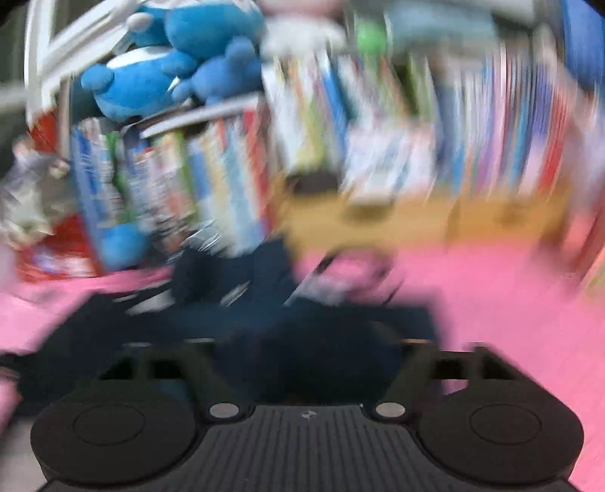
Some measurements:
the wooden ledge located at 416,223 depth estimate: 354 mm
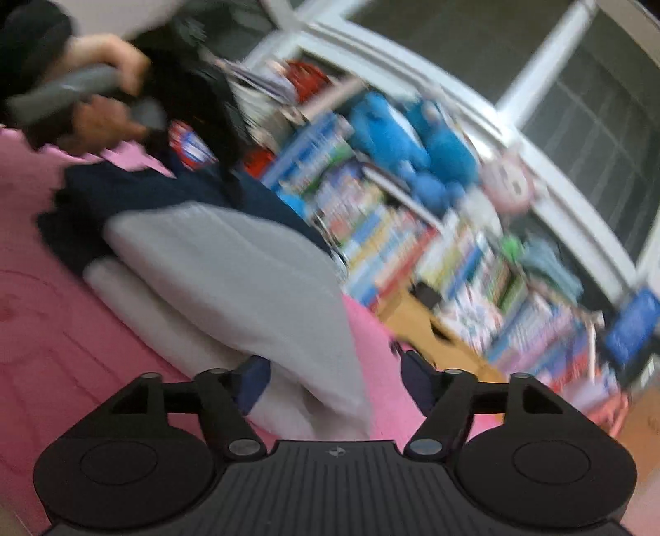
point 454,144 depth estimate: 557 mm
